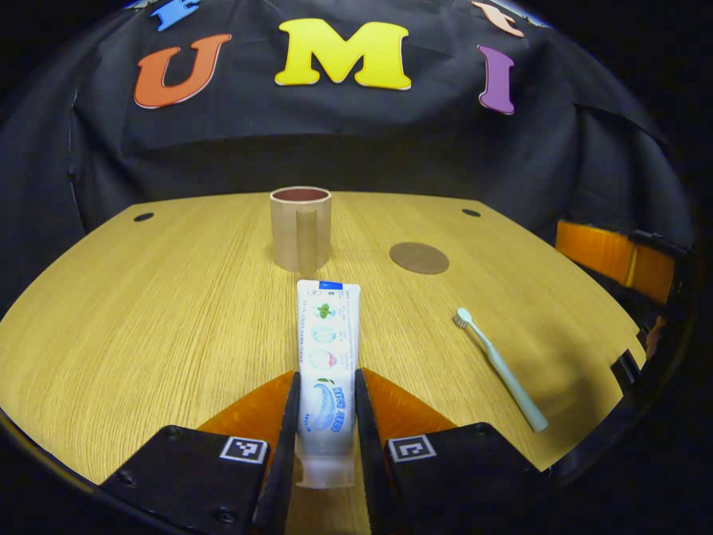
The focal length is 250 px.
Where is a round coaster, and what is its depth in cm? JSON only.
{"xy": [418, 257], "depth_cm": 39.3}
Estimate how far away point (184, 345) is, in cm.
22.7
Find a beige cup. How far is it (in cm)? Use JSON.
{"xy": [301, 204], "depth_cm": 27.5}
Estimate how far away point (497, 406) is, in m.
0.171
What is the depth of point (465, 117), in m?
0.553
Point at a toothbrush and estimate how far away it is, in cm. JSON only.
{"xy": [464, 321], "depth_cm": 25.7}
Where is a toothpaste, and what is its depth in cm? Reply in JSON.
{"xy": [326, 299], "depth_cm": 14.1}
